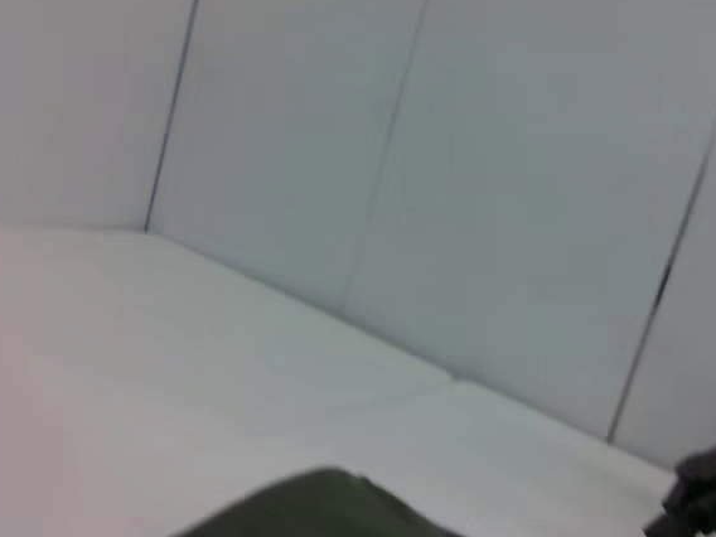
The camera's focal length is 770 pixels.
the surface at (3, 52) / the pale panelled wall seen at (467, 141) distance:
58.3 centimeters.
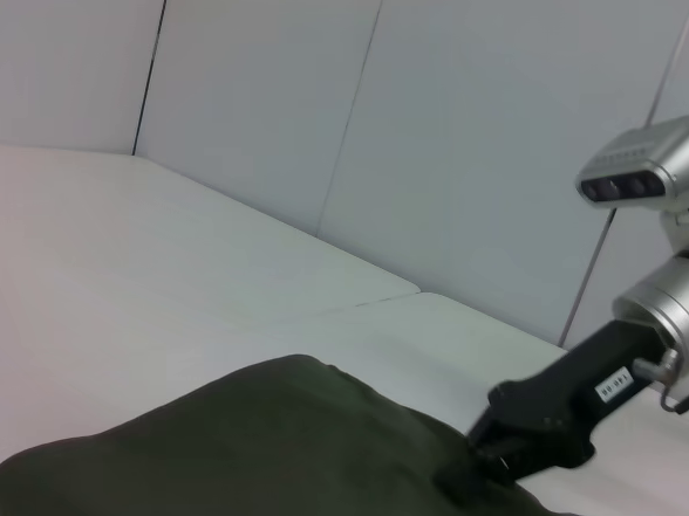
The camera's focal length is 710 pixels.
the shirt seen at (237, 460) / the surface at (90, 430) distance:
8.8 centimeters.
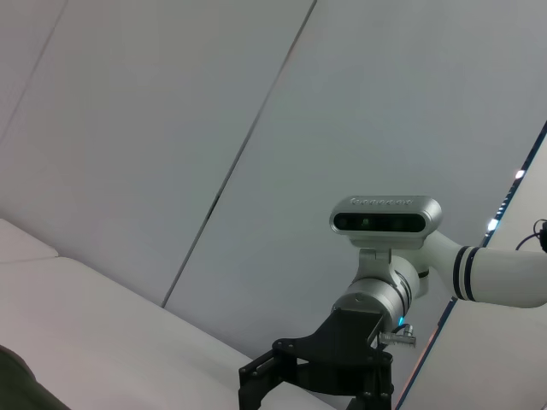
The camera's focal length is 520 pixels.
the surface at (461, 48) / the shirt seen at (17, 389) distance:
71.7 centimeters.
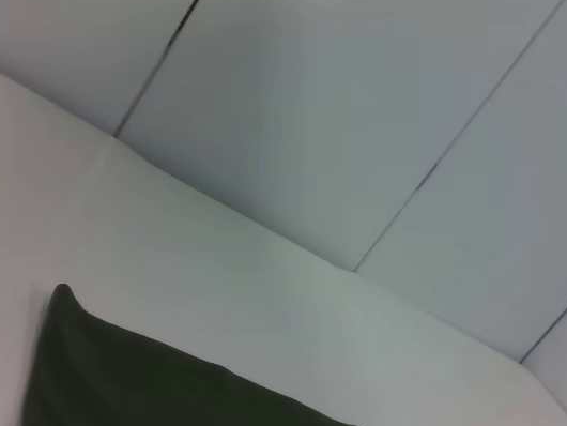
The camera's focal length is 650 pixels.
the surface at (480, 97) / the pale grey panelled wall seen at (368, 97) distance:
15.7 centimeters.
